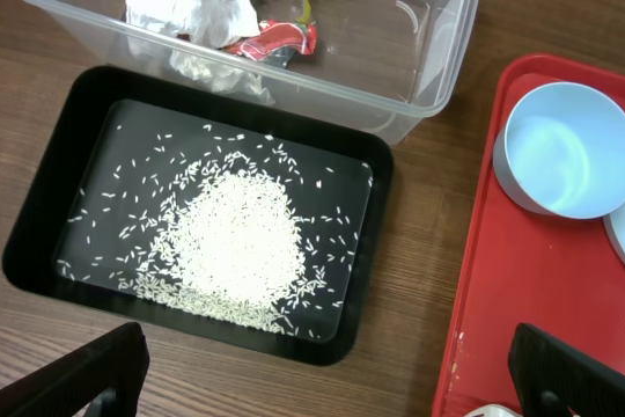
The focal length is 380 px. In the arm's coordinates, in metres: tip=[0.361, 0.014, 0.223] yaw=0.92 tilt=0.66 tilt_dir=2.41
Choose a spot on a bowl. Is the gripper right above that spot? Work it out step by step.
Bowl: at (566, 150)
Spot straight below the gripper: (313, 302)
Offset right in the picture ~ 0.243 m
Offset up in the picture ~ 0.143 m
Picture right, in the arm's axes = (cos(yaw), sin(yaw)) = (cos(0.92), sin(0.92)) = (0.606, 0.796)
Picture up, in the arm's axes = (-sin(yaw), cos(yaw)) = (-0.796, 0.606)
Move = offset right * picture right + offset up * picture up = 0.243 * (0.606, 0.796) + 0.143 * (-0.796, 0.606) = (0.033, 0.280) m
Target = tip + move = (0.361, 0.014) + (0.033, 0.280) = (0.394, 0.294) m
Distance to move = sqrt(0.033**2 + 0.280**2) = 0.282 m
Lined up (within 0.02 m)? 0.282 >= 0.02, so no
